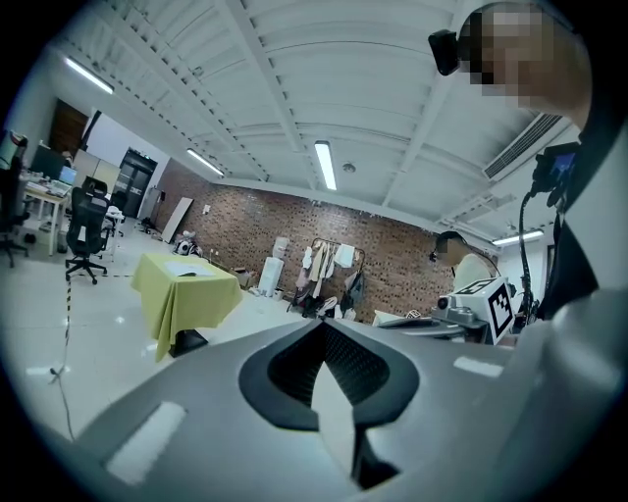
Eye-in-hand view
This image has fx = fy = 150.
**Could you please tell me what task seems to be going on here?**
Someone seems to be using or testing a gripper device in an indoor workspace, though the exact task isn't clear.

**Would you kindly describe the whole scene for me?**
This is a wide fisheye view of a bright indoor room with a white beamed ceiling, a brick wall and a shiny pale floor. A table with a yellow-green cloth stands to the left, with office chairs and desks beyond it, and clothes hang on a rack near the brick wall. Parts of a grey gripper device fill the foreground, and people are visible on the right.

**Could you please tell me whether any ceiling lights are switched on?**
Yes, several are on.

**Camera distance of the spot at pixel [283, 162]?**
9.9 ft

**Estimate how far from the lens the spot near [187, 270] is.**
2.9 ft

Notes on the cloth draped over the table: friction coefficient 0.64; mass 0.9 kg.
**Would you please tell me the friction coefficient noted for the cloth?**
It is 0.64.

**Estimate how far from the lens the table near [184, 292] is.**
2.4 ft

